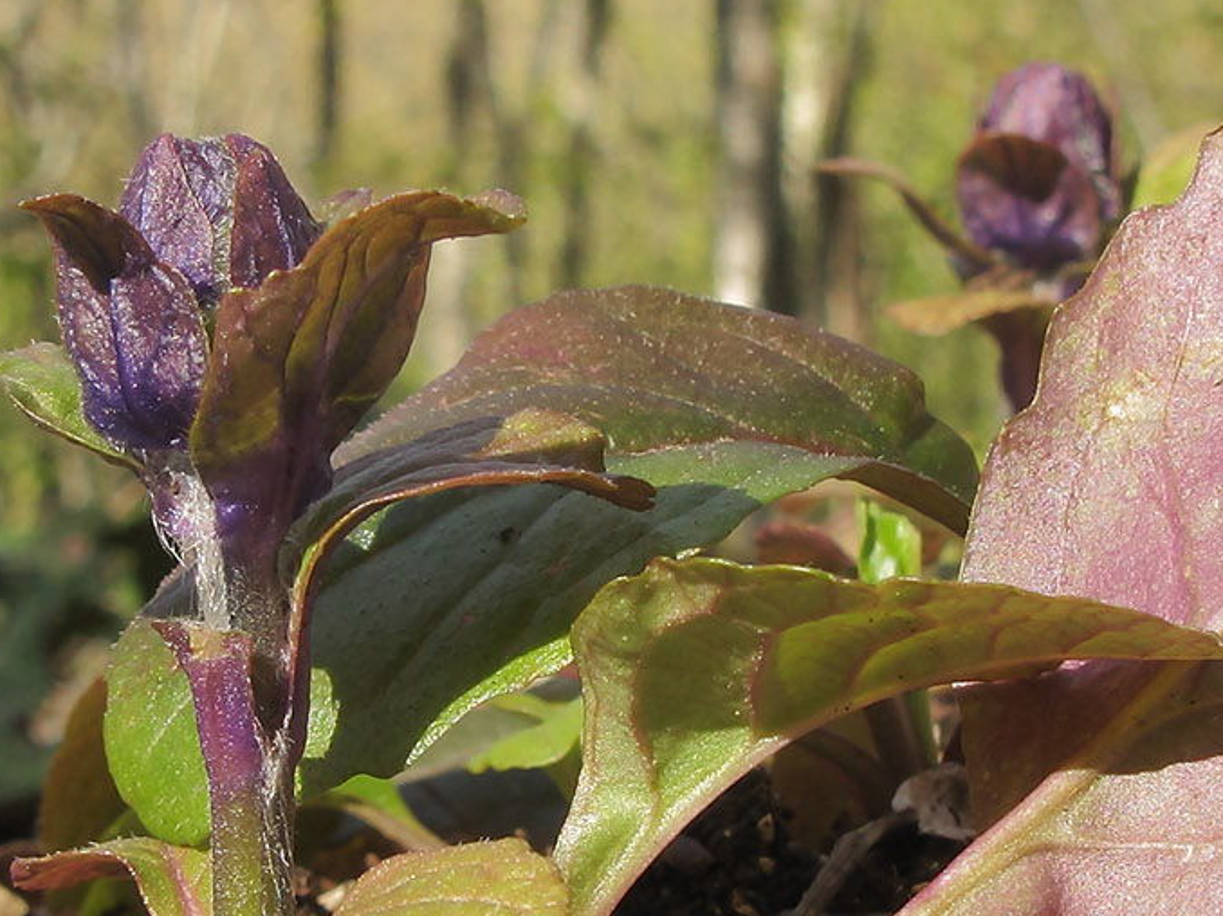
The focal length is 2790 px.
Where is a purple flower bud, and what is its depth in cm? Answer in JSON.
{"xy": [166, 276], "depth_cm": 12.9}
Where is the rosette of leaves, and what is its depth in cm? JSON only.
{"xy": [1130, 595], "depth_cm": 13.9}
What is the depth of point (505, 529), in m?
0.147
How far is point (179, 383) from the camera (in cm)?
12.9
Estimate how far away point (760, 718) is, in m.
0.135
